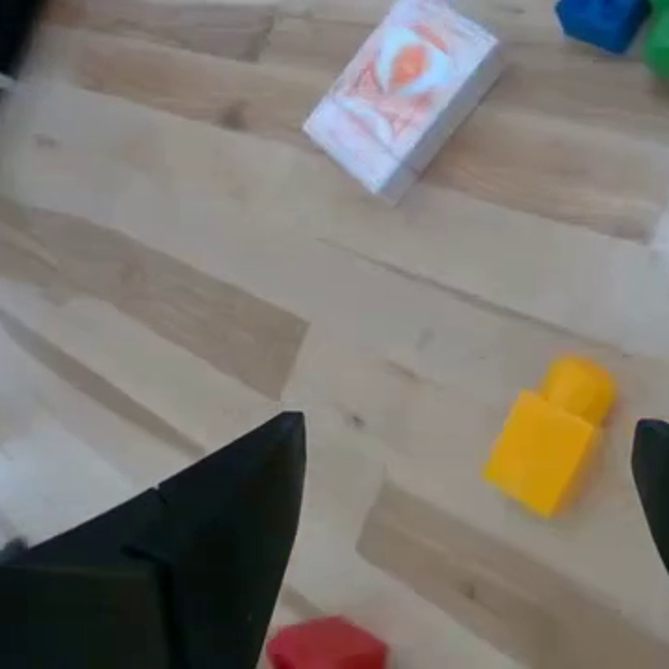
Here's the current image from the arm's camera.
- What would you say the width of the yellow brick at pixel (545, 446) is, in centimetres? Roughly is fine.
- Roughly 3 cm
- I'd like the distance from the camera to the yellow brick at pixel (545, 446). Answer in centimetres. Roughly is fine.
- Roughly 22 cm
